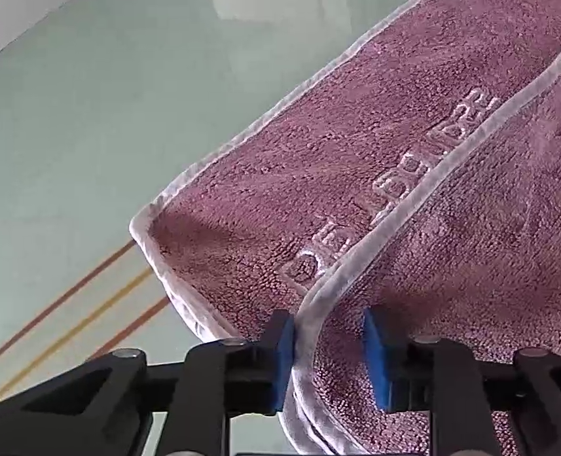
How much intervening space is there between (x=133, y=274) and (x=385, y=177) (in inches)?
5.09

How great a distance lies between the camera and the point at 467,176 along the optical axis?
192 millimetres

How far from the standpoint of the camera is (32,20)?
1308mm

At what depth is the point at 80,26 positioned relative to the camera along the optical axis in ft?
1.327

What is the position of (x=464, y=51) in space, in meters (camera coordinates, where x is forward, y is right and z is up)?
(0.246, 0.101, 0.098)

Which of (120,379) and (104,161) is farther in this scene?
(104,161)

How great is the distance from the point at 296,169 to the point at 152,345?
0.104 meters

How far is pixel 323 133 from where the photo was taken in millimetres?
236

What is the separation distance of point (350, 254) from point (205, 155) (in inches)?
4.69

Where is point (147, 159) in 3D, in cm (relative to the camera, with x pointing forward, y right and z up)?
(27.7, -7.8, 3.9)

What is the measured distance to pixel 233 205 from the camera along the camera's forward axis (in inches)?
8.66

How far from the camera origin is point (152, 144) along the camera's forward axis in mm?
284

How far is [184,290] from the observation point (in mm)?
192

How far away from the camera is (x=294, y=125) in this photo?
0.796 ft

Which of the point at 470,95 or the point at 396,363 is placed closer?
the point at 396,363

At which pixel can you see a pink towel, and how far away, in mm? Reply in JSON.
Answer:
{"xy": [522, 179], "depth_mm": 181}

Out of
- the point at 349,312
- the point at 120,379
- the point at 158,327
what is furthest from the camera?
the point at 158,327

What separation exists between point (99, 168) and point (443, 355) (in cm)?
24.4

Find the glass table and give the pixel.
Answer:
[64,120]
